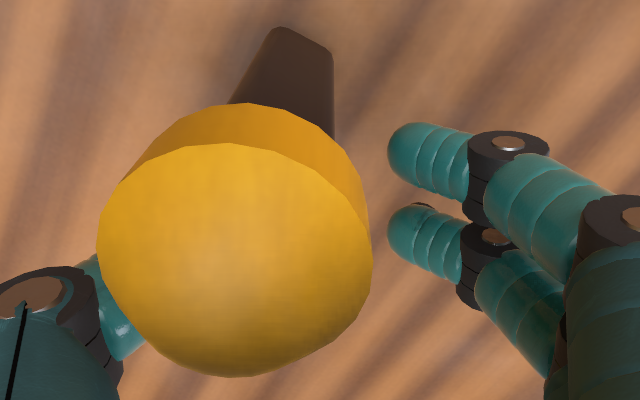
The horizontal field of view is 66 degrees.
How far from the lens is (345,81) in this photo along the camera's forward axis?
156 mm

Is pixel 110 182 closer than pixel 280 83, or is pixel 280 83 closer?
pixel 280 83

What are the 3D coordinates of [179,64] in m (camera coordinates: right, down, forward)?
(-0.044, -0.043, 0.155)

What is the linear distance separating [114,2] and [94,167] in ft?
0.190

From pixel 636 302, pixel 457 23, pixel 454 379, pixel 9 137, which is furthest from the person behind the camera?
pixel 454 379

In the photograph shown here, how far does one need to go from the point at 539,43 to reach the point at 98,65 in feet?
0.452

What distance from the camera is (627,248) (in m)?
0.067

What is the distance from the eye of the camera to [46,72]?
0.157 meters

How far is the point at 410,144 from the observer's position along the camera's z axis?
112mm

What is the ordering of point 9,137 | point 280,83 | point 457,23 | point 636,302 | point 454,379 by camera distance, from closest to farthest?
point 636,302, point 280,83, point 457,23, point 9,137, point 454,379

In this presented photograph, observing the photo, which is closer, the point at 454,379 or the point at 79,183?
the point at 79,183

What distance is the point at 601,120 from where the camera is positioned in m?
0.161

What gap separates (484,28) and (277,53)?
0.070m

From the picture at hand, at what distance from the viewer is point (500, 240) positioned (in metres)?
0.110

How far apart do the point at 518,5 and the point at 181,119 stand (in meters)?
0.118

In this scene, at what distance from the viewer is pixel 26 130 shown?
0.548 ft

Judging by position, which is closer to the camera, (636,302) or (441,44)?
(636,302)

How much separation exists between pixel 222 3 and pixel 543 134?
112mm

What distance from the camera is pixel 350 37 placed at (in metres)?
0.150

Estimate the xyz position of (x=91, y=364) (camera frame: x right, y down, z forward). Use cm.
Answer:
(-3.4, 2.4, 7.3)

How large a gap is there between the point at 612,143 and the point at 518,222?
102mm

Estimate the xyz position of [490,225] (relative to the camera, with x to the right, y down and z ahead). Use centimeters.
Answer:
(3.6, 0.5, 10.3)

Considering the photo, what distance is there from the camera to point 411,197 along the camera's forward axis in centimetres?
17.7
